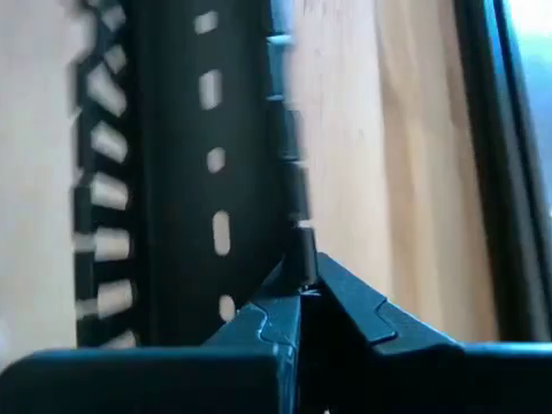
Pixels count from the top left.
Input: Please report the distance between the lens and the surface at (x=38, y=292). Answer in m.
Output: 0.137 metres from the camera.
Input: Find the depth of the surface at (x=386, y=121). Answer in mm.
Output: It's about 195 millimetres away.
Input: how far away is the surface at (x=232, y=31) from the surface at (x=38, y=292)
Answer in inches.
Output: Somewhere around 4.7 inches.
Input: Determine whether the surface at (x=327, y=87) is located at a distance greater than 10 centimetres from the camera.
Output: yep
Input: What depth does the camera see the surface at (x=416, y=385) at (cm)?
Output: Around 4.3 centimetres.
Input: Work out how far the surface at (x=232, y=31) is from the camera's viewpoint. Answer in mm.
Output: Depth: 136 millimetres.
